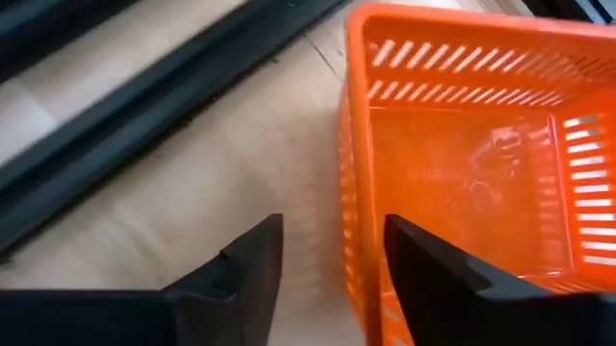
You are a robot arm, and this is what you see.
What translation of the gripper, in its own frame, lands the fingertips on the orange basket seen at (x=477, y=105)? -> Go 72 millimeters right, 36 millimeters up and 59 millimeters forward.
